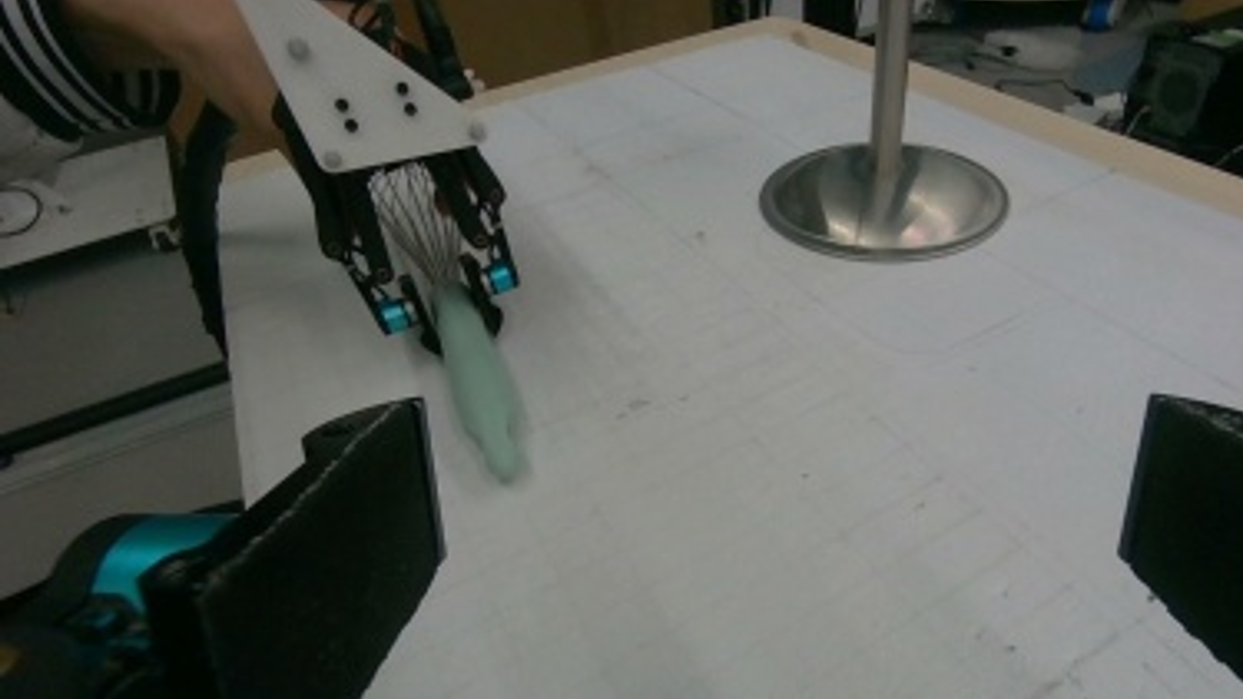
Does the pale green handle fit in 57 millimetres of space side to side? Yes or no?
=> yes
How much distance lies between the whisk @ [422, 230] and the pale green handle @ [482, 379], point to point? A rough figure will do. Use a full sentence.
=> The Euclidean distance from the whisk @ [422, 230] to the pale green handle @ [482, 379] measures 174 millimetres.
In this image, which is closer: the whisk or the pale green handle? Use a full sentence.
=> From the camera's viewpoint, the closer of the whisk and the pale green handle is the pale green handle.
